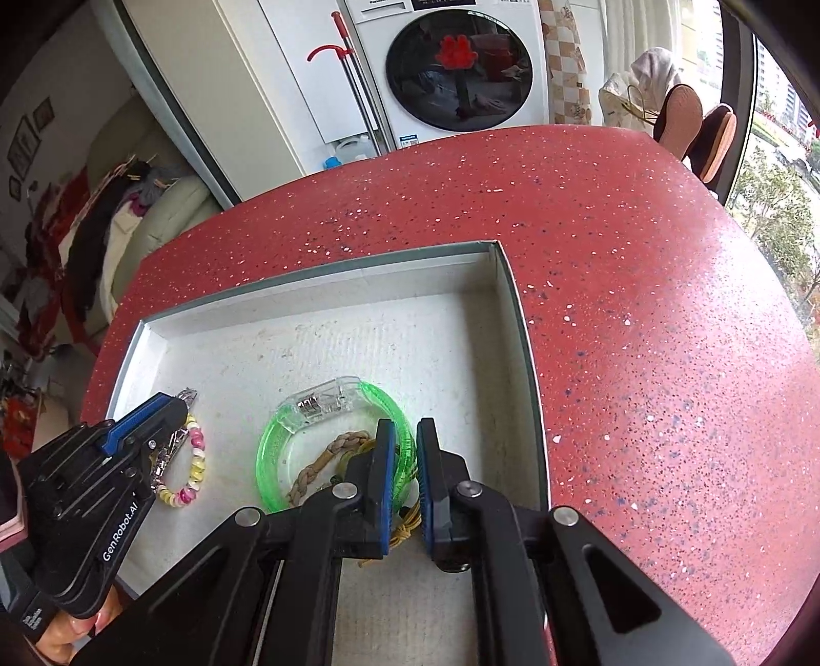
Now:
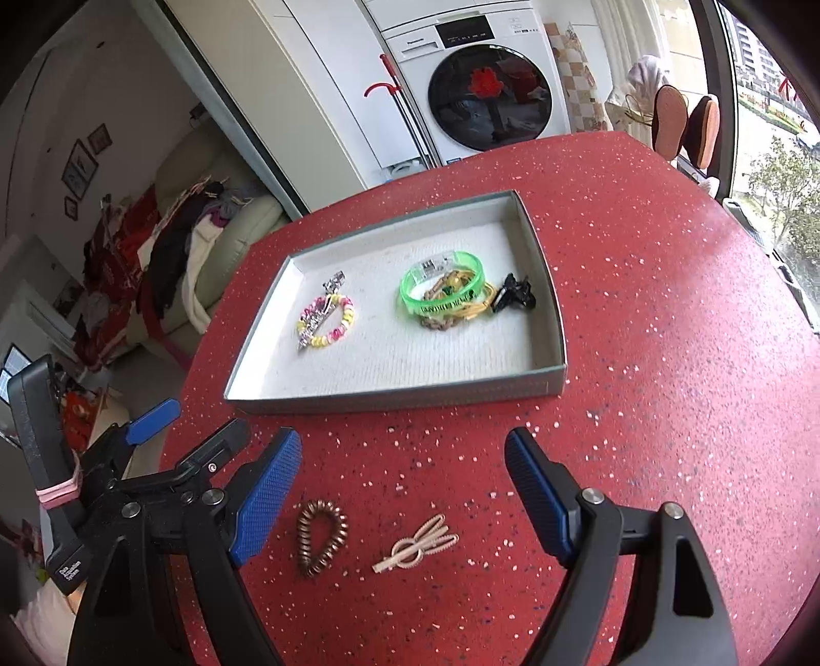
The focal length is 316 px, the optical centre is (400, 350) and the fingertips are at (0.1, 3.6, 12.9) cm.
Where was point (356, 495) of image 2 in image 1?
out of view
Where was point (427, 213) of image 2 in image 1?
[337, 271]
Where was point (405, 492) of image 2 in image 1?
out of view
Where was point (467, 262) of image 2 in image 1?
[380, 405]
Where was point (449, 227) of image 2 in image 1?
[371, 295]
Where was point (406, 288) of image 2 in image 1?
[271, 446]
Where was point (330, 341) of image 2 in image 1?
[180, 505]
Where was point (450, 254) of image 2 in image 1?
[353, 386]
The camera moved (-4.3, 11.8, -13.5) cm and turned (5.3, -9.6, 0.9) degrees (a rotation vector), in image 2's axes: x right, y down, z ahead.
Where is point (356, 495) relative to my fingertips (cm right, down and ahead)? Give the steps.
Match in image 1: out of view, so can't triangulate
Depth ≈ 20.2 cm
Right of the camera ≈ -3.1 cm
Down from the camera ≈ 10.1 cm
From the fingertips = (right, down, depth) - fingertips = (-3.1, 10.1, 20.2) - (0.1, 3.6, 12.9) = (-3.2, 6.5, 7.3) cm
Would closing now pinch that exact spot? no
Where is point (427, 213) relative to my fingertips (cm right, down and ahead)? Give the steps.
Match in image 1: (337, 271)
Lens distortion: too large to triangulate
Depth ≈ 31.2 cm
Right of the camera ≈ 2.8 cm
Down from the camera ≈ -14.5 cm
From the fingertips = (right, down, depth) - fingertips = (2.8, -14.5, 31.2) - (0.1, 3.6, 12.9) = (2.7, -18.1, 18.3) cm
Would closing now pinch that exact spot? no
